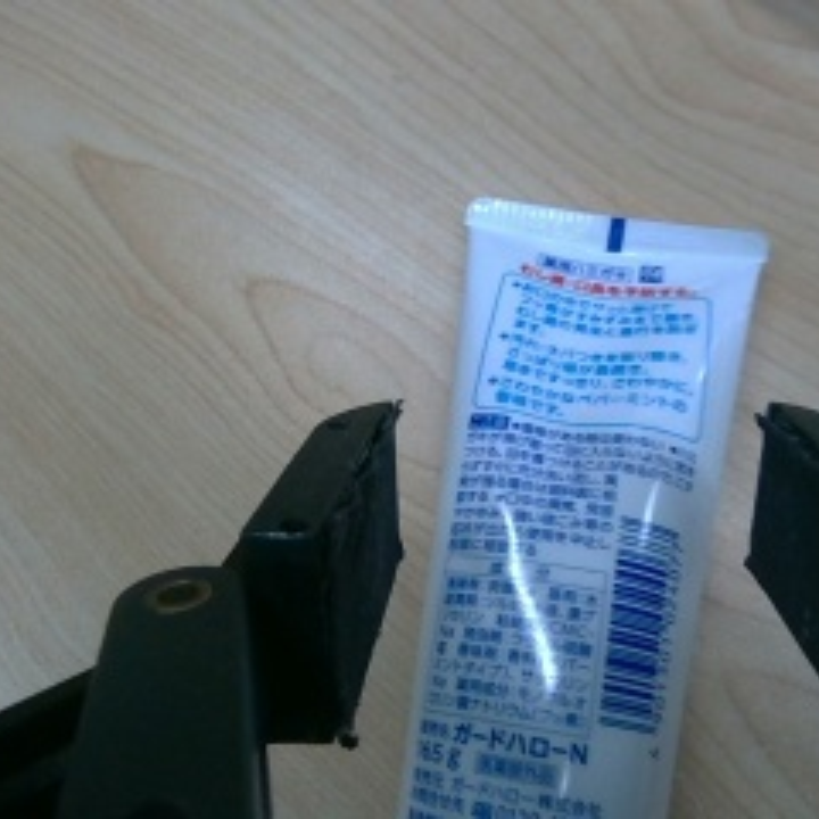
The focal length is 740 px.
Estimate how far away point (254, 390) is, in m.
0.156
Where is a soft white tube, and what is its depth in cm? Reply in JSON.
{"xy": [609, 298], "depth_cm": 15.0}
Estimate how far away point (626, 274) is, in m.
0.152
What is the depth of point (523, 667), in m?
0.112
